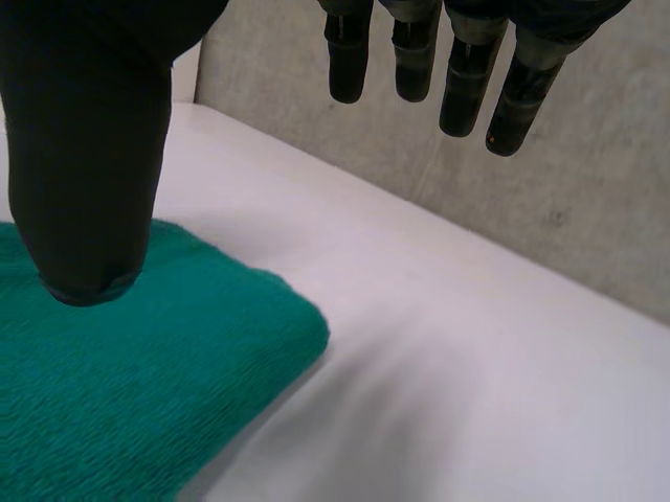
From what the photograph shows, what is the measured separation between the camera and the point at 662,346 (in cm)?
47.2

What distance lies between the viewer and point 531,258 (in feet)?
2.027

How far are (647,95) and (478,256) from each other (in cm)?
28.0

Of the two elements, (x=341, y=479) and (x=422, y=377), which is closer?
(x=341, y=479)

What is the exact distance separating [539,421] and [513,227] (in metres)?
0.388

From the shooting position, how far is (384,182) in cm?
72.8

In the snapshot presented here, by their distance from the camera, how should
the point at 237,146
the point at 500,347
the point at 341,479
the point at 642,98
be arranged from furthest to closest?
the point at 237,146
the point at 642,98
the point at 500,347
the point at 341,479

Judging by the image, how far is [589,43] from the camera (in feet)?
1.713

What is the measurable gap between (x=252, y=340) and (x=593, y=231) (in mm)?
522

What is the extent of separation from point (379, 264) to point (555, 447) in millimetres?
230

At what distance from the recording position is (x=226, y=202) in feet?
1.556

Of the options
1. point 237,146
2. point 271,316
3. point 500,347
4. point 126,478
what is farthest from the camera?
point 237,146

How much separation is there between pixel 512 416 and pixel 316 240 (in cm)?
25.4

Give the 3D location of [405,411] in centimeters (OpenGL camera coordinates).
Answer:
(4.8, -10.5, -26.4)

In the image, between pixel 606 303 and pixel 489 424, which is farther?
pixel 606 303

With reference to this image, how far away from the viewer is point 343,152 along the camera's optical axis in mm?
760

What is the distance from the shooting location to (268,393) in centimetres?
23.7

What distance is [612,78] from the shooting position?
517mm

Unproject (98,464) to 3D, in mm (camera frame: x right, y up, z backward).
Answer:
(-96, -90, -169)

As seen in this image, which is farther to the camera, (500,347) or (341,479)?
(500,347)

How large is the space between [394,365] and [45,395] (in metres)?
0.211

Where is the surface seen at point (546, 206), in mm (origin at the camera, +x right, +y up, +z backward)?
(311, 59, -591)

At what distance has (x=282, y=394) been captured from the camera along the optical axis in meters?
0.247
